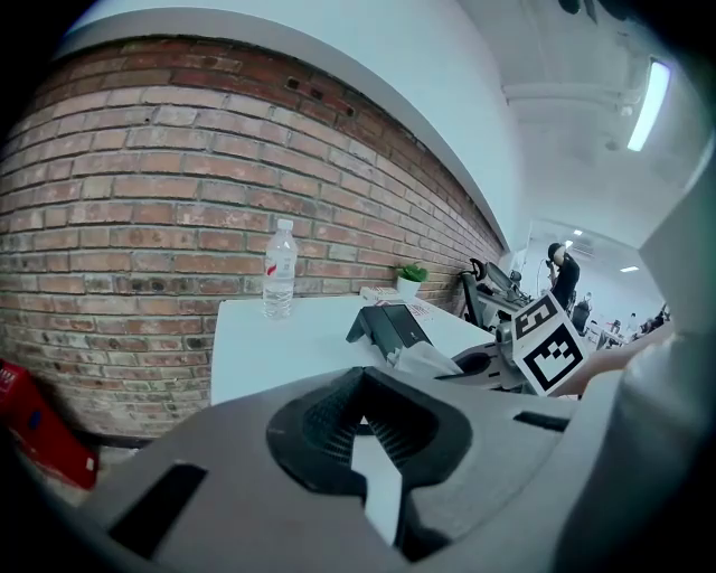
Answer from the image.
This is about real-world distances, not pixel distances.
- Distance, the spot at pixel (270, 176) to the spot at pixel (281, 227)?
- 17.7 centimetres
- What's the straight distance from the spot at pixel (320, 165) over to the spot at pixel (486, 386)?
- 59.7 centimetres
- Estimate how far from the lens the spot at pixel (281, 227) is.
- 32.6 centimetres
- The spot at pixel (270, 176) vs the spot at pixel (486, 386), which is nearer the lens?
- The spot at pixel (486, 386)
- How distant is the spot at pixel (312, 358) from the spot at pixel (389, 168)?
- 67.2 centimetres
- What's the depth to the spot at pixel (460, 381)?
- 17.5 centimetres
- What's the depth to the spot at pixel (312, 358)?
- 28.8 centimetres
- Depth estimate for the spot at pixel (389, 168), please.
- 56.2 centimetres
